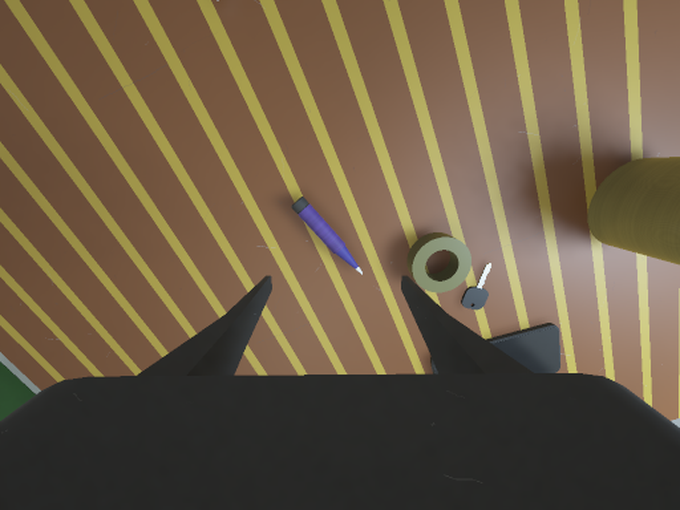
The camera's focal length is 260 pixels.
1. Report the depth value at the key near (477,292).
27 cm
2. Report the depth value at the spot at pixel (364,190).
24 cm
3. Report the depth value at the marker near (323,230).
23 cm
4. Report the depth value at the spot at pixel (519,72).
21 cm
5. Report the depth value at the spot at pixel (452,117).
22 cm
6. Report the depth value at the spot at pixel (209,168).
23 cm
